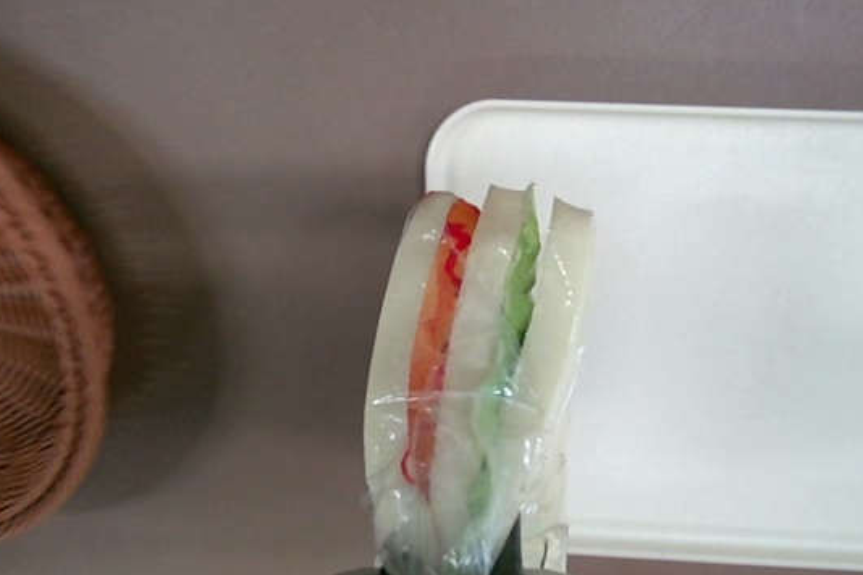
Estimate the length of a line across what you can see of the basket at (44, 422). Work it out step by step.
Real size ~ 17.9 cm
Opposite edges: (50, 189), (50, 512)
Size in the image = 512 - 189 = 323 px
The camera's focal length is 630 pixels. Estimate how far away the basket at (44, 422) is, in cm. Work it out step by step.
Distance from the camera = focal length * real size / size in the image = 630 * 17.9 / 323 = 34.9 cm
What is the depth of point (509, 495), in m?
0.130
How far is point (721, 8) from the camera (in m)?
0.287
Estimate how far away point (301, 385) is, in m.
0.378
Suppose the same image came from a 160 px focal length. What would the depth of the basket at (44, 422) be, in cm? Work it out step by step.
Distance from the camera = focal length * real size / size in the image = 160 * 17.9 / 323 = 8.9 cm
